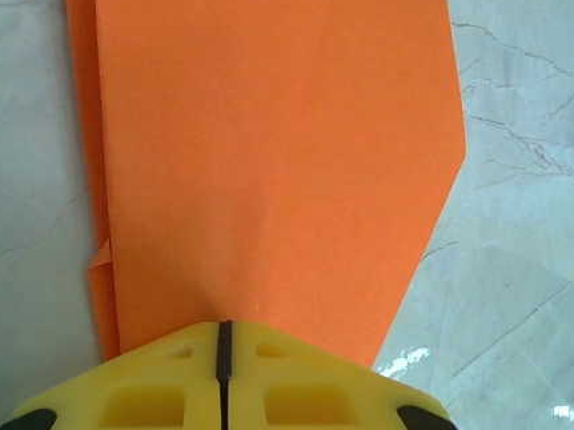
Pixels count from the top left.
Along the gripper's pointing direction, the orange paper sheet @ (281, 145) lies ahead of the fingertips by 2 cm.
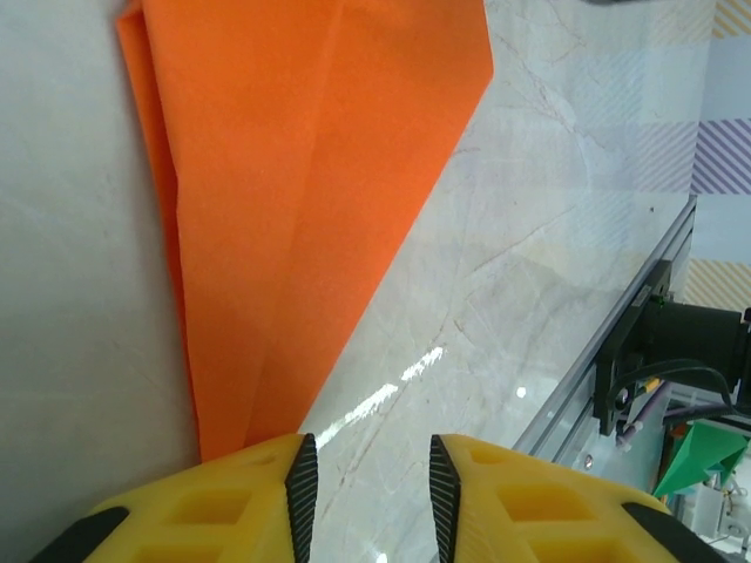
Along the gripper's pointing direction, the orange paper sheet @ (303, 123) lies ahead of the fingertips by 2 cm.
